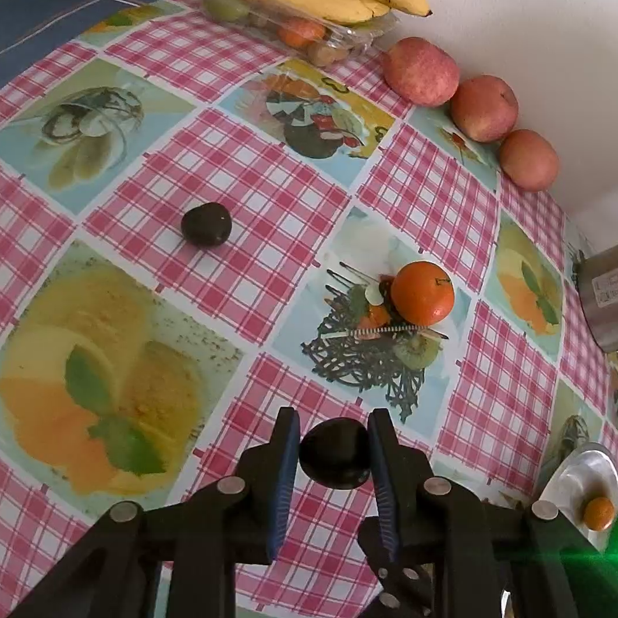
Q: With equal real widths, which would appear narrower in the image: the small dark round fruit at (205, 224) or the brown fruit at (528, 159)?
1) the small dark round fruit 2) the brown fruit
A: 2
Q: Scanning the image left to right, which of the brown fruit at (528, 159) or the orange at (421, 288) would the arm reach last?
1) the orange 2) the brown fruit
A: 2
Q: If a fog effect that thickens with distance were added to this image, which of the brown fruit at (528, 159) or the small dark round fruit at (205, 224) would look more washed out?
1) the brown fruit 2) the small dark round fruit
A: 1
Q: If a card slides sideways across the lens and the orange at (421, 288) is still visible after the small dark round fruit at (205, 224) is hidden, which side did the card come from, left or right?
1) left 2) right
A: 1
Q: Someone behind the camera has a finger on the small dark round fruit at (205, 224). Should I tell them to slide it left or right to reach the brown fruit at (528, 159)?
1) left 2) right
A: 2
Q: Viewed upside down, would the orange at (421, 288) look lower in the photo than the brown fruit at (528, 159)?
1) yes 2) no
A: 2
